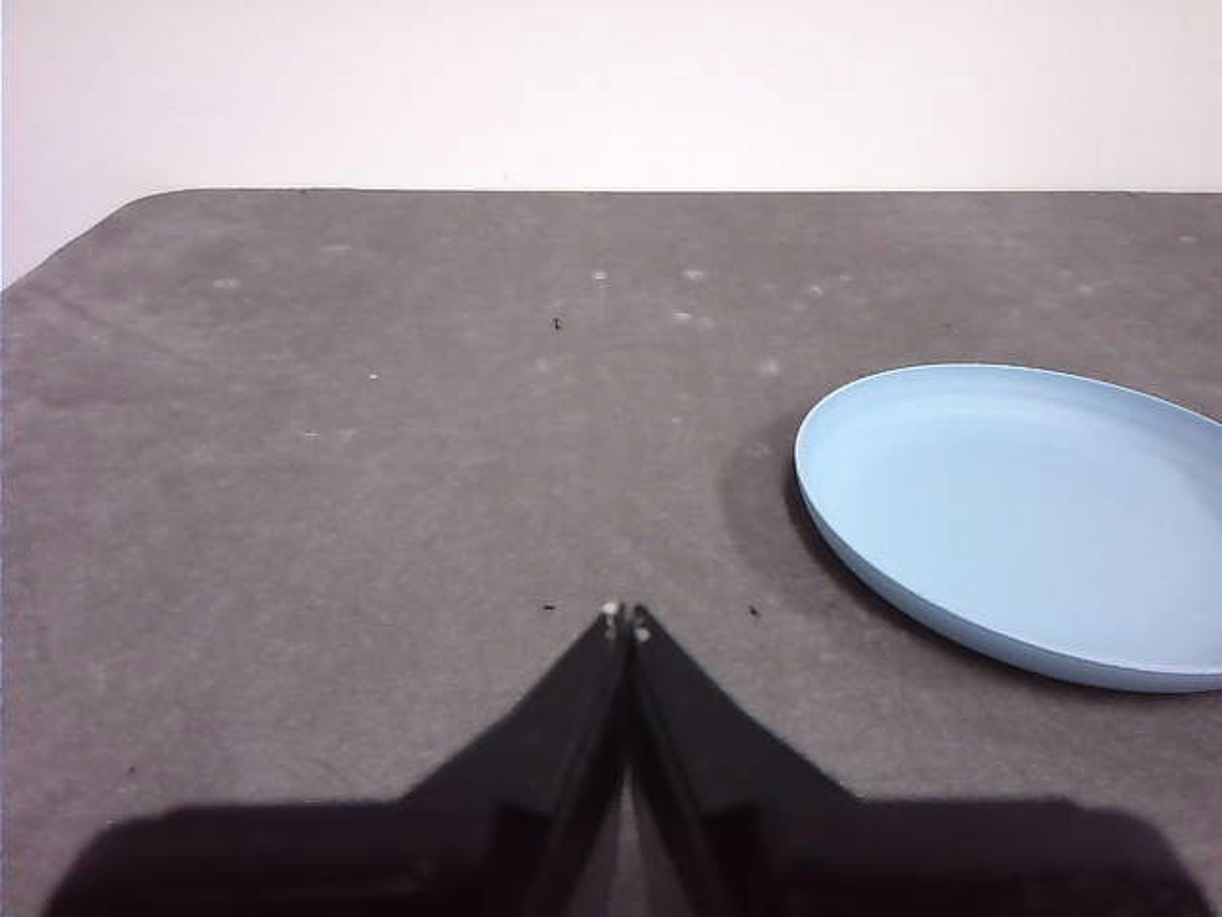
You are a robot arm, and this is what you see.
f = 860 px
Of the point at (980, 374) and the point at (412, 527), the point at (980, 374) is higher.
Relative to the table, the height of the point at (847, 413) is 0.019 m.
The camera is 0.211 m above the table.
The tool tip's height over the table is 0.120 m.
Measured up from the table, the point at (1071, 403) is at 0.016 m.
